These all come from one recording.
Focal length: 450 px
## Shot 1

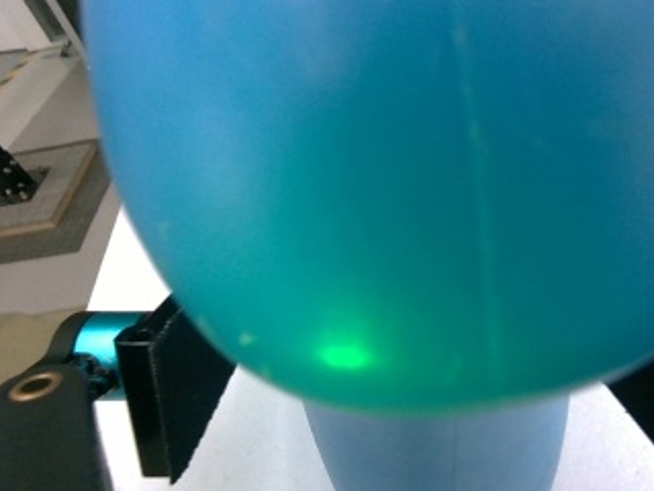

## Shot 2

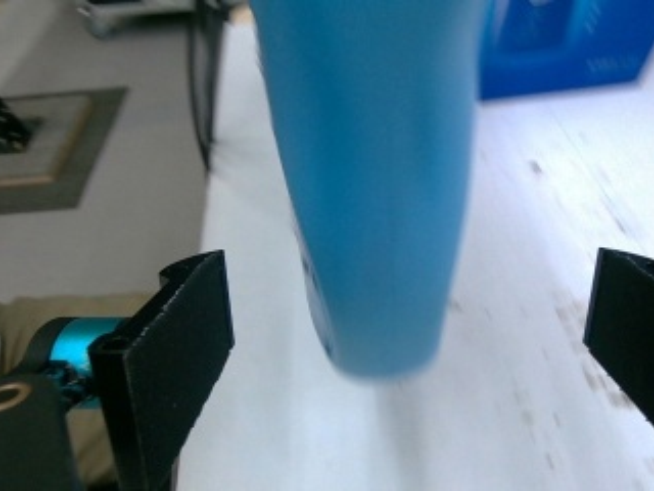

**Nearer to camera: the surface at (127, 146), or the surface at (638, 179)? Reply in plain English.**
The surface at (638, 179).

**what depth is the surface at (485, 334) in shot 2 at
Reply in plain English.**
That's 258 millimetres.

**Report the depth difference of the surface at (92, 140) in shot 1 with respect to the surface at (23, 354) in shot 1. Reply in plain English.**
The gap is 1491 millimetres.

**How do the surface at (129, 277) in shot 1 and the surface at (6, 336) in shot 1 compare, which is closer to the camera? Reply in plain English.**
The nearer one is the surface at (129, 277) in shot 1.

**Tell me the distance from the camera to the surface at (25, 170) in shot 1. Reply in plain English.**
Roughly 1651 millimetres.

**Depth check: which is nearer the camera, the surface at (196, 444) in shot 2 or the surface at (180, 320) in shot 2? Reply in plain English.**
It looks like the surface at (180, 320) in shot 2 is nearer.

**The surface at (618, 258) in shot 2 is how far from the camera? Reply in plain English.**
Close to 82 millimetres.

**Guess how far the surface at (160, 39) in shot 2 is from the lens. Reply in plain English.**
Maybe 2068 millimetres.

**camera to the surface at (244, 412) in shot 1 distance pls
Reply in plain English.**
About 177 millimetres.

